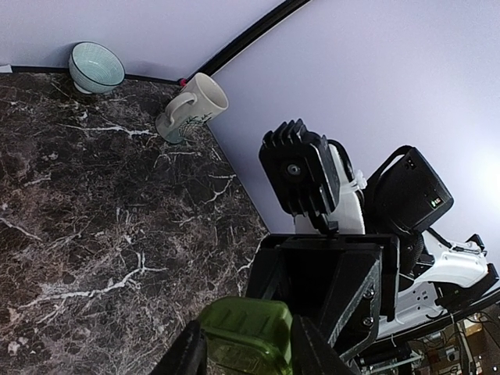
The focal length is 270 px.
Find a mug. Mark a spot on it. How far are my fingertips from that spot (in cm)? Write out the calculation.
Where the fingertips would meet: pixel (249, 330), depth ≈ 9.2 cm
Mug: pixel (201, 99), depth ≈ 46.2 cm
Forward = object depth - fingertip depth = 46.2 - 9.2 = 37.0 cm
Right of the fingertips ≈ -7.7 cm
Down from the fingertips ≈ -21.4 cm
Total distance = √(forward² + right² + down²) = √(37.0² + (-7.7)² + (-21.4)²) = 43.4 cm
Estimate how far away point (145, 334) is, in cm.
30.5
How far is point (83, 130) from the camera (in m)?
0.377
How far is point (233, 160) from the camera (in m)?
0.795
